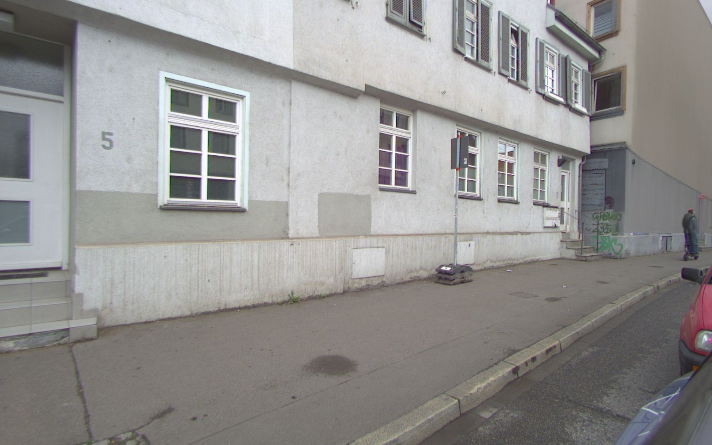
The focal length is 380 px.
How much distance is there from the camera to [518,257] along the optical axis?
10764 millimetres

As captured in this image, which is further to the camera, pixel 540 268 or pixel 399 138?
pixel 540 268

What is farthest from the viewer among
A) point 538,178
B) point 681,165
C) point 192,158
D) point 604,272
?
point 681,165

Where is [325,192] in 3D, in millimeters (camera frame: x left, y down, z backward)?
(519, -495, -6453)

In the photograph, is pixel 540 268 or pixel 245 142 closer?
pixel 245 142

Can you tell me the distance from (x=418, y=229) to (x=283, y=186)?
3.31 meters

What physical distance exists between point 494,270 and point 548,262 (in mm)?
2676

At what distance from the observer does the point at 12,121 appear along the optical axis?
5555 millimetres

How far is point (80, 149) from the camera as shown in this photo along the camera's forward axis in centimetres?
427

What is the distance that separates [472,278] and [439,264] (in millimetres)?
742

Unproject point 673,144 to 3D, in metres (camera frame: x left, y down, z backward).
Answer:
(-12.40, -2.95, -15.07)

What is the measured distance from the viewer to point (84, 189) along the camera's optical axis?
4287mm

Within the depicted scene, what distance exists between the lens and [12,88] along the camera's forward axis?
4.52m

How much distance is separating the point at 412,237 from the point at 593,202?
33.3 ft

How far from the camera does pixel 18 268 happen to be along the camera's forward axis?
182 inches

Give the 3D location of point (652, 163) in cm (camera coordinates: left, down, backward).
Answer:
(-1099, -212, -1432)

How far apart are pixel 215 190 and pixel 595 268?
392 inches

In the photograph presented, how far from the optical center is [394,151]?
774cm

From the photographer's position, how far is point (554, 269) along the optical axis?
9901mm

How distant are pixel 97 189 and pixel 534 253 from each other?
35.8 ft

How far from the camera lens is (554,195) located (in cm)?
1243

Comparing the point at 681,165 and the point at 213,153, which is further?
the point at 681,165

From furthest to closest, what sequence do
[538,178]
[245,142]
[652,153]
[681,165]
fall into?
[681,165] → [652,153] → [538,178] → [245,142]
